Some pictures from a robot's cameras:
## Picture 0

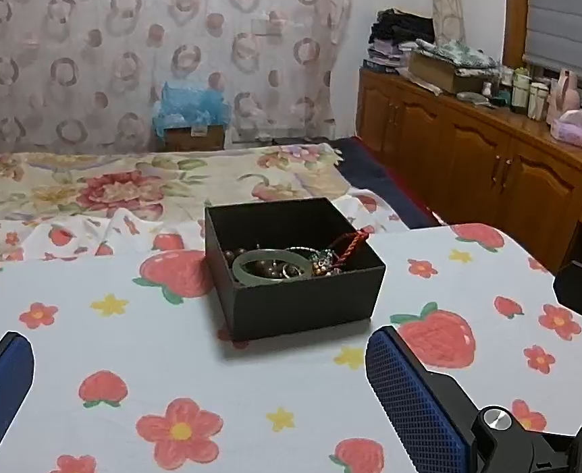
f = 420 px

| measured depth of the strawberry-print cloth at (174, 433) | 24.4 cm. |
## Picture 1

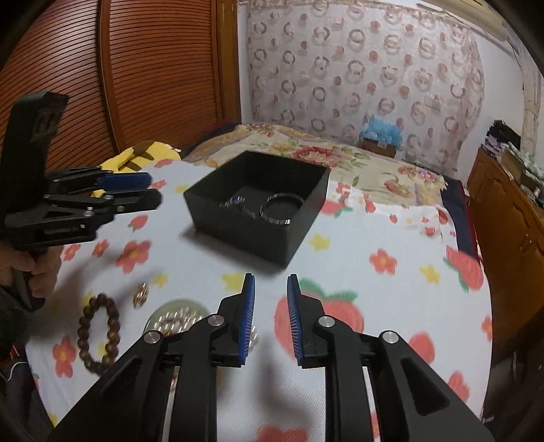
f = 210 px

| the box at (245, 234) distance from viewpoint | 20.5 cm. |
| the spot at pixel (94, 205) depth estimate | 10.8 cm. |
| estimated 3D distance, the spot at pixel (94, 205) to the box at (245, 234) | 14.0 cm. |
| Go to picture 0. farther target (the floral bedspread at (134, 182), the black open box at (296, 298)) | The floral bedspread. |
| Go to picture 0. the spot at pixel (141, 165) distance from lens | 130.6 cm. |
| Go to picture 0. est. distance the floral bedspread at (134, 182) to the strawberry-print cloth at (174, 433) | 108.5 cm. |
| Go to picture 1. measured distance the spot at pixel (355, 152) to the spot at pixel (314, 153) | 25.5 cm. |
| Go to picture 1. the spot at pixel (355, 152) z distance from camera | 111.3 cm. |
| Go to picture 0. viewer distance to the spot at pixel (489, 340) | 35.1 cm. |
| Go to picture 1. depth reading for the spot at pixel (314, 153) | 110.5 cm. |
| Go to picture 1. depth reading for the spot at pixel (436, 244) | 22.1 cm. |
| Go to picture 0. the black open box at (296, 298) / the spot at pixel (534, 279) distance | 31.8 cm. |
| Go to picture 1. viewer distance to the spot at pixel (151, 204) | 15.5 cm. |
